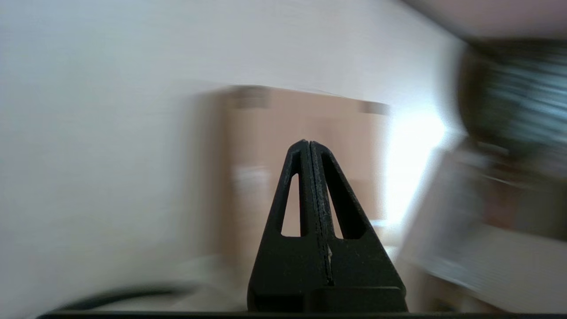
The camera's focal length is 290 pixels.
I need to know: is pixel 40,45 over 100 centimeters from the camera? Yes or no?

no

